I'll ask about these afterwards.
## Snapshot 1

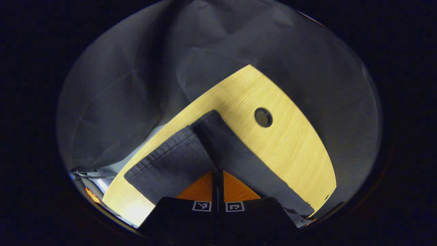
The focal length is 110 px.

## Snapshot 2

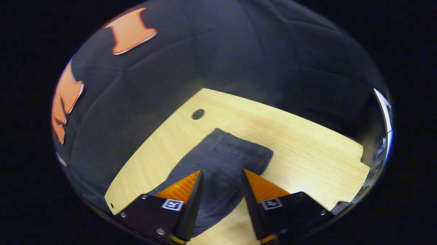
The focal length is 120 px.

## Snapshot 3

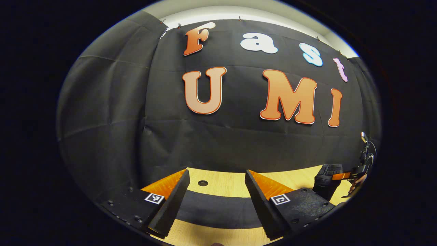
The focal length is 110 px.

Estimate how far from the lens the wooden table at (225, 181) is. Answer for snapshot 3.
Around 23.0 in.
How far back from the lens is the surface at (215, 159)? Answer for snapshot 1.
It's 8.4 in away.
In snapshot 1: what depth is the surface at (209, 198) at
It's roughly 2.9 in from the lens.
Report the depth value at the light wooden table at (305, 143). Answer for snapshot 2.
8.7 in or so.
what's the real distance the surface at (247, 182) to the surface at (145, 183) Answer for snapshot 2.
approx 13.6 in
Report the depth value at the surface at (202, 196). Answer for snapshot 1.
Around 3.0 in.
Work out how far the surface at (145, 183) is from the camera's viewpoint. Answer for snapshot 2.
10.5 in.
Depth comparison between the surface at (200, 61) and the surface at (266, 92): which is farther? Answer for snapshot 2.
I'd go with the surface at (266, 92).
